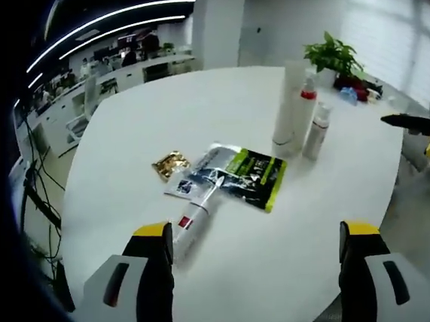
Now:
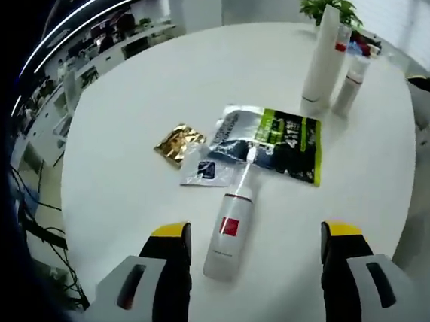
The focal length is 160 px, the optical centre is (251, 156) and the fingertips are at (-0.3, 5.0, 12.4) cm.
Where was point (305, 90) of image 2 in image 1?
[274, 134]
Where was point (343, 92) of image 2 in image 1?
[310, 136]
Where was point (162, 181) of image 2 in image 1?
[151, 191]
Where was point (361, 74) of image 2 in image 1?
[326, 119]
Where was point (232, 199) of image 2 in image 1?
[193, 206]
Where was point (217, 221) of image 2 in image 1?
[179, 218]
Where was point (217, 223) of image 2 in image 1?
[178, 219]
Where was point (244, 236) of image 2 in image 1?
[196, 234]
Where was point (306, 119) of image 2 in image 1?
[274, 159]
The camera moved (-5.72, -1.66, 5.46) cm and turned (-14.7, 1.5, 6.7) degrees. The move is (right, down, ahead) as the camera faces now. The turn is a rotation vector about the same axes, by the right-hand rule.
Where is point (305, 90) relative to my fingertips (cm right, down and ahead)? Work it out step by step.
Match in image 1: (274, 134)
Lens distortion: too large to triangulate
Depth by eye ≈ 22.3 cm
Right of the camera ≈ 8.3 cm
Down from the camera ≈ -10.1 cm
From the fingertips = (right, down, depth) - fingertips = (8.3, -10.1, 22.3) - (-0.3, 5.0, 12.4) = (8.6, -15.1, 9.9) cm
Between the fingers? no
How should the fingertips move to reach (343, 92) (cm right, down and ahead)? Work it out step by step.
Match in image 1: (310, 136)
Lens distortion: too large to triangulate
Depth by eye ≈ 21.8 cm
Right of the camera ≈ 15.3 cm
Down from the camera ≈ -10.6 cm
From the fingertips = (right, down, depth) - fingertips = (15.3, -10.6, 21.8) - (-0.3, 5.0, 12.4) = (15.6, -15.6, 9.4) cm
Between the fingers? no
